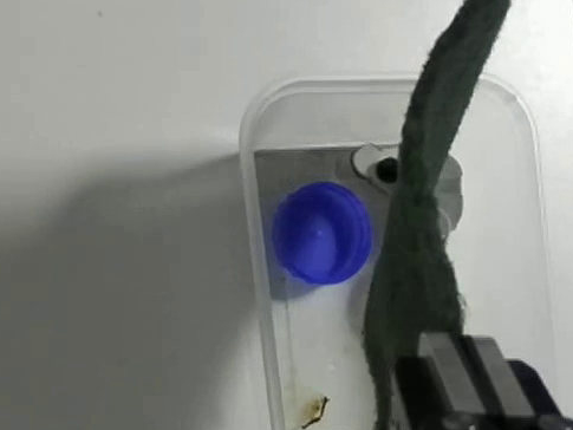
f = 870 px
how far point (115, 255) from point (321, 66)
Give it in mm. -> 109 mm
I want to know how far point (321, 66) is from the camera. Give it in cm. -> 34.3 cm
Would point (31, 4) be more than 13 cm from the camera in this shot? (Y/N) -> Y
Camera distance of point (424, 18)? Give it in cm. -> 36.0 cm
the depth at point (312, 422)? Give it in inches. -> 12.9 in
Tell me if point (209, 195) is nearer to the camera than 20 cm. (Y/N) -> N
